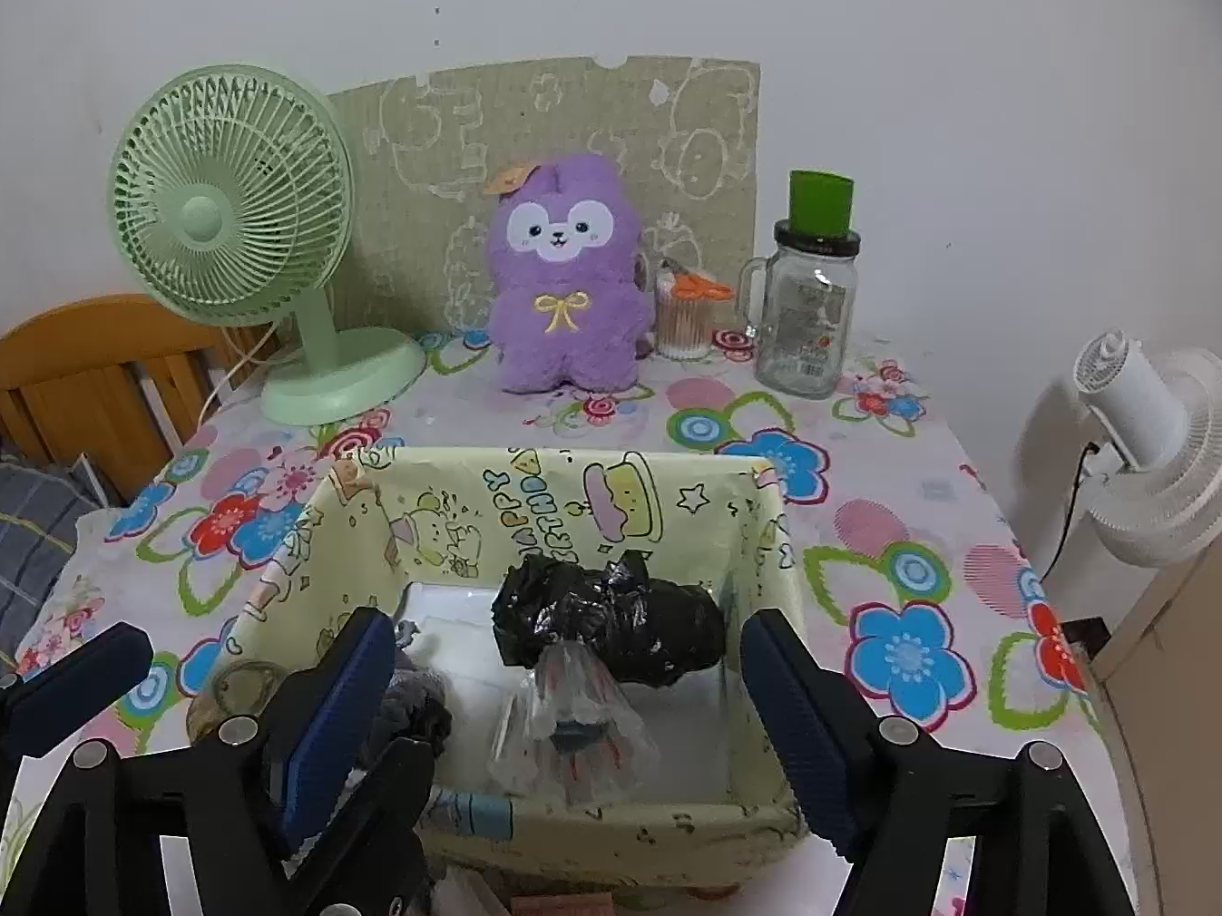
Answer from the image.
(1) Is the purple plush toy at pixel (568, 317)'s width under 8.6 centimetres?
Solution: No
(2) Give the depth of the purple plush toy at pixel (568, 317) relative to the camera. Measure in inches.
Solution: Depth: 17.3 inches.
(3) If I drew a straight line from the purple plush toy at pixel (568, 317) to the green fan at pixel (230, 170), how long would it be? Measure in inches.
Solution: About 11.2 inches apart.
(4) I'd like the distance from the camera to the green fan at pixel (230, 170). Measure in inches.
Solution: Close to 11.4 inches.
